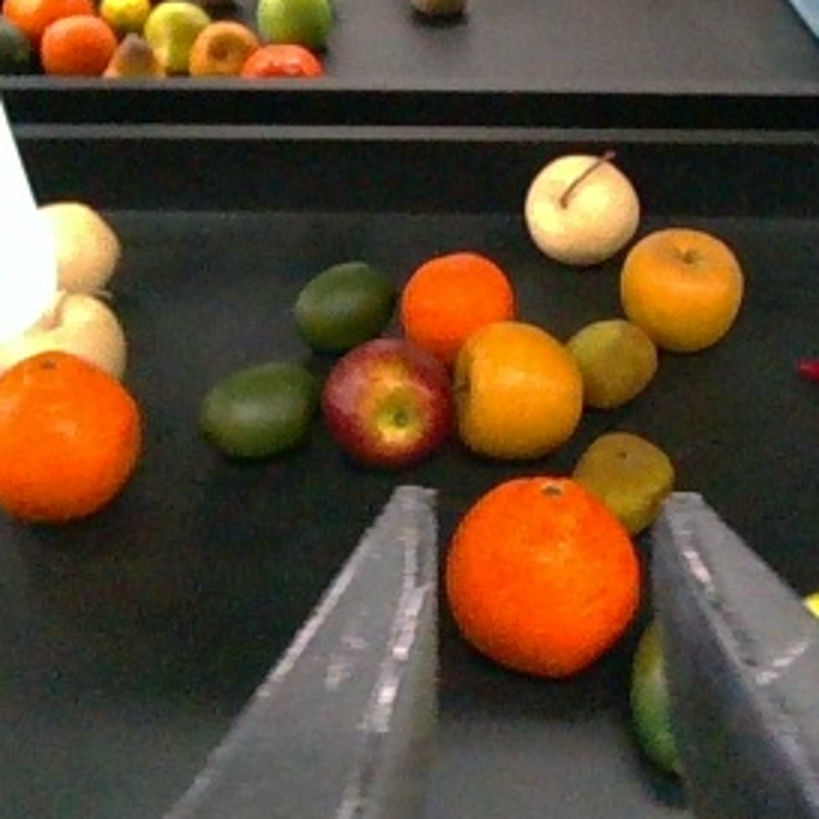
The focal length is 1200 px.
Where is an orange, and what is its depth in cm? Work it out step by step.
Location: (544, 619)
Edges: (476, 501), (603, 653)
Size in the image = √((603 − 476)² + (653 − 501)²) = 198 px
Real size ≈ 9.6 cm
Distance = focal length × real size / size in the image = 1200 × 9.6 / 198 = 58.2 cm
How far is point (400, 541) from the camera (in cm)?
9.0
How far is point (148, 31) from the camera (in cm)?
136.6
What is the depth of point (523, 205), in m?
1.027
